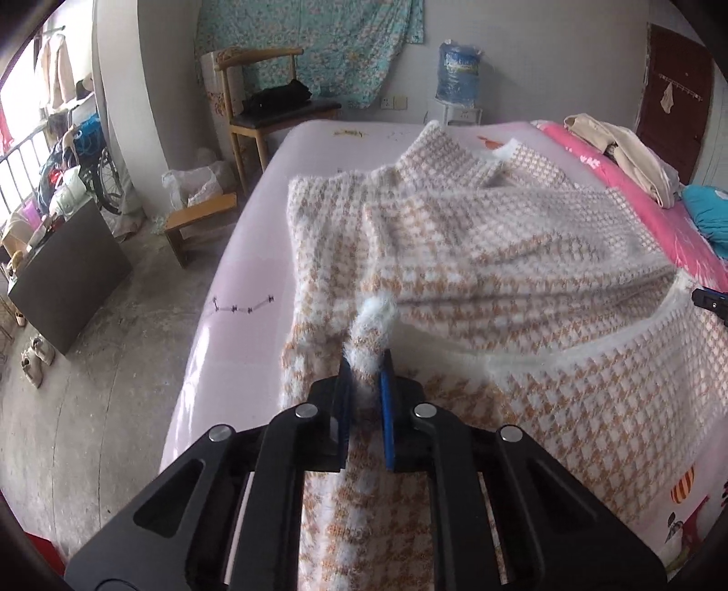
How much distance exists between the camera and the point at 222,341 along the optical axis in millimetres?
180

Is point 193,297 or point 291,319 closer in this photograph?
point 291,319

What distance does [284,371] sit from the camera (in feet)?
0.485

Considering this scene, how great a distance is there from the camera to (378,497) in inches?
3.71

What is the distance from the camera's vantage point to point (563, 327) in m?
0.157

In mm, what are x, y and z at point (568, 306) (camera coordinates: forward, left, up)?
(163, -147, -13)

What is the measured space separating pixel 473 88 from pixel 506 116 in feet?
1.552

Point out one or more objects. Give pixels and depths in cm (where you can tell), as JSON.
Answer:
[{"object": "large fuzzy sweater", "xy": [477, 254], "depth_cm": 18.9}, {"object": "water jug", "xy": [460, 72]}, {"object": "pale pink bed", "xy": [255, 254], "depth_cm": 23.8}, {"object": "wooden chair", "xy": [271, 118], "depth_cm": 86.0}]

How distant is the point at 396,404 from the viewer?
3.26 inches

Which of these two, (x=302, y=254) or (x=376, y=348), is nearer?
(x=376, y=348)

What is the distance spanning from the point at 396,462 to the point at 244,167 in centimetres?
144.4

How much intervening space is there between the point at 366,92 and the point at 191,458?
178.2 centimetres

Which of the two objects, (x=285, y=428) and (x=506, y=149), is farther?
(x=506, y=149)

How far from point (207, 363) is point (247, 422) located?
54 millimetres

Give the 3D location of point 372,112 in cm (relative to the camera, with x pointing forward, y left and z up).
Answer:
(149.8, -4.5, 110.3)

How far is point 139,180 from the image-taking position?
1017 millimetres

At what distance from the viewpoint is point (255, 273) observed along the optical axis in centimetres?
22.2

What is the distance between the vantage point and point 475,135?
0.499m
